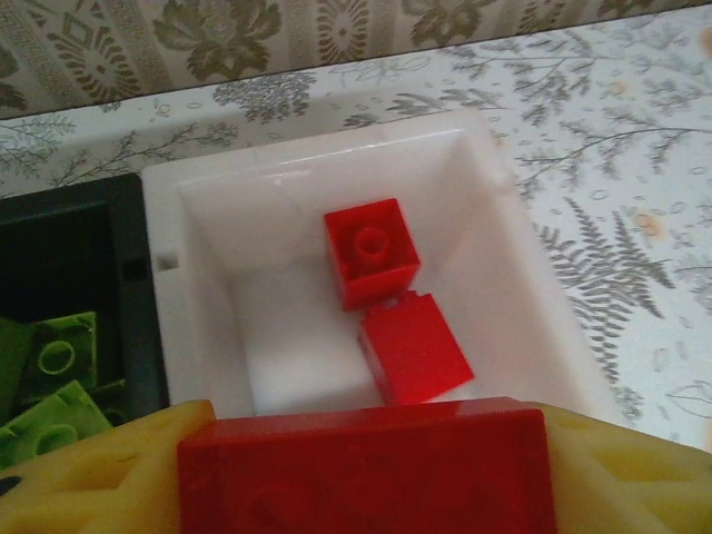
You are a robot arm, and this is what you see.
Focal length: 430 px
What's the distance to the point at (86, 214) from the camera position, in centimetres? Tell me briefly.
The distance from the camera to the point at (86, 214) is 13.6 centimetres.
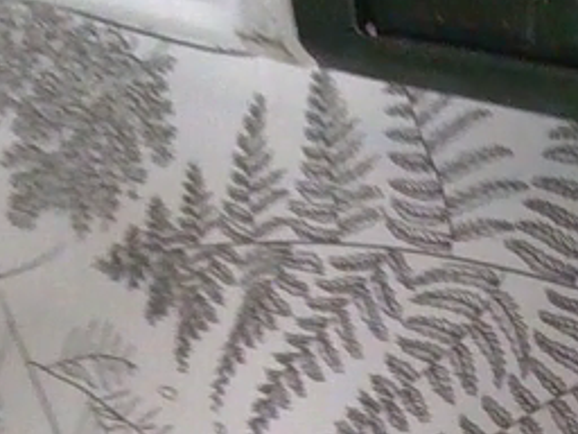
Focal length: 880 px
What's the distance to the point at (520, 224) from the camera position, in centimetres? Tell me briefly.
The distance from the camera to the point at (520, 224) is 15.2 centimetres.
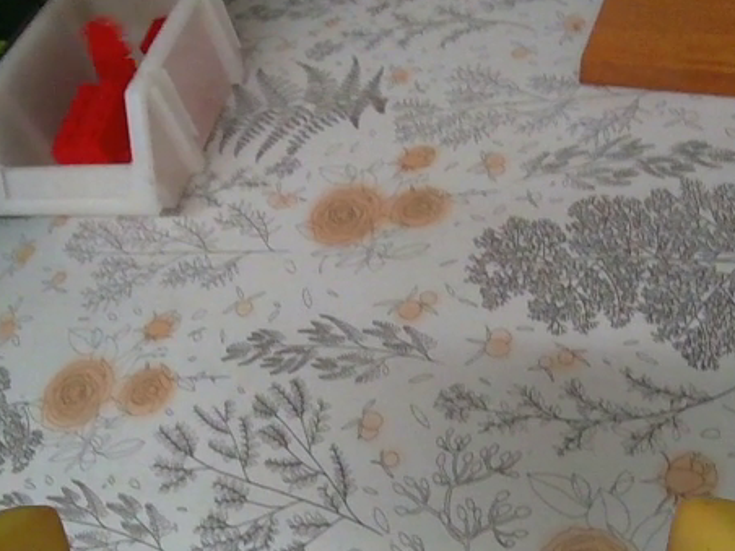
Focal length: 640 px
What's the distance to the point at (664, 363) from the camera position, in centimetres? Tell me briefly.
The distance from the camera to the point at (664, 363) is 26.9 centimetres.
